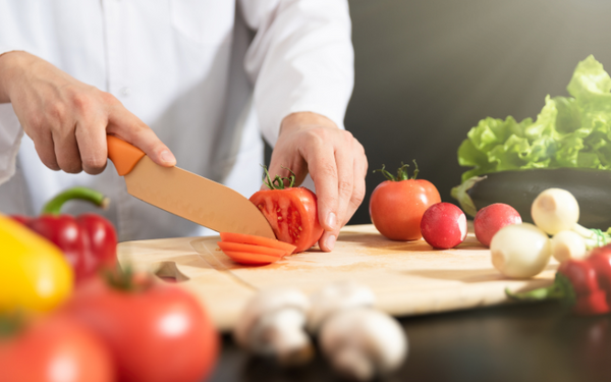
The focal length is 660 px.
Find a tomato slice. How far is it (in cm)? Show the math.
Pixel: (256, 240)
Opposite edges: (221, 234), (294, 248)
Size in the image = √((294 - 221)² + (248 - 234)²) = 74 px
True size ≈ 7.4 cm
Depth = focal length · true size / size in the image = 660 · 7.4 / 74 = 66.0 cm
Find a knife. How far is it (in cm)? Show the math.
Pixel: (185, 193)
Opposite edges: (108, 156), (275, 237)
Size in the image = √((275 - 108)² + (237 - 156)²) = 186 px
True size ≈ 20.6 cm
Depth = focal length · true size / size in the image = 660 · 20.6 / 186 = 73.1 cm
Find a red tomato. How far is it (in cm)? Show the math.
Pixel: (401, 207)
Opposite edges: (378, 229), (429, 181)
Size in the image = √((429 - 378)² + (229 - 181)²) = 70 px
True size ≈ 8.5 cm
Depth = focal length · true size / size in the image = 660 · 8.5 / 70 = 80.1 cm
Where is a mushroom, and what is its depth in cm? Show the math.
Pixel: (276, 326)
Opposite edges: (255, 295), (303, 363)
Size in the image = √((303 - 255)² + (363 - 295)²) = 83 px
True size ≈ 5.3 cm
Depth = focal length · true size / size in the image = 660 · 5.3 / 83 = 42.1 cm
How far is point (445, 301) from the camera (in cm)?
52.7
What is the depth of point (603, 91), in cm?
89.9
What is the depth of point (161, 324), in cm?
38.0
